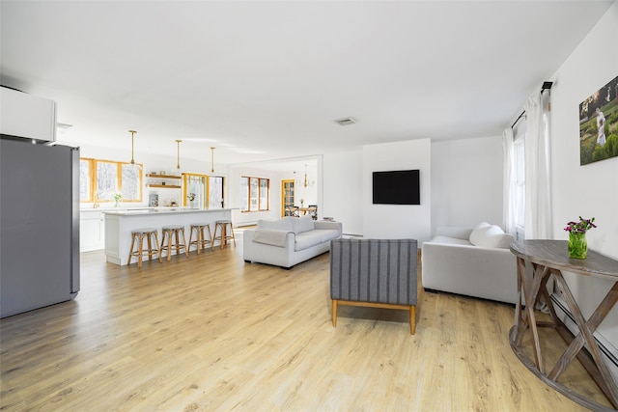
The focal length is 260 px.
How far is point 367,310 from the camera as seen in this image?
281 cm

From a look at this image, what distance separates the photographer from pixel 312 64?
2.51 metres

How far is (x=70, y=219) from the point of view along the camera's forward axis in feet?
9.97

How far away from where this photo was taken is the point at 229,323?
2494mm

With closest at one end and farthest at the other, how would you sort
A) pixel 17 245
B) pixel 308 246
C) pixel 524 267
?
pixel 524 267, pixel 17 245, pixel 308 246

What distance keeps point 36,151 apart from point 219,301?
100 inches

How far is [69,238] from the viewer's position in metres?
3.03

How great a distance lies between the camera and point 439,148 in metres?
6.04

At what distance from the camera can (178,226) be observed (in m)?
5.40

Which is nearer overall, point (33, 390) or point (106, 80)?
point (33, 390)

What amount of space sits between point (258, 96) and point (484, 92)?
2825 mm

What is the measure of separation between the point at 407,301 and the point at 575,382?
1097 mm

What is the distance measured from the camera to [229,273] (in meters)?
4.15

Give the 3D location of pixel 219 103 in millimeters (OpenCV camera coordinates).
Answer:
(-1235, -1416, 3566)

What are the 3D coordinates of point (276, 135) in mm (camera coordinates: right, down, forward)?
(-676, -1473, 5387)

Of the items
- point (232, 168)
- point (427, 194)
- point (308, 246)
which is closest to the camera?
point (308, 246)

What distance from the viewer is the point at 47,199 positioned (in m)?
2.85

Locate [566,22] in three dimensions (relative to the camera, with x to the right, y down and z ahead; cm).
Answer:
(192, -137, 192)

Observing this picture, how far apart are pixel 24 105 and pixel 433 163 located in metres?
6.82

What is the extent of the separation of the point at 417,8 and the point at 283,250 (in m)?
3.53

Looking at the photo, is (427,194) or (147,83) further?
(427,194)

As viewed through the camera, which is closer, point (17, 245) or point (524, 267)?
point (524, 267)

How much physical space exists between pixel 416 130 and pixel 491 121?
1.20 metres
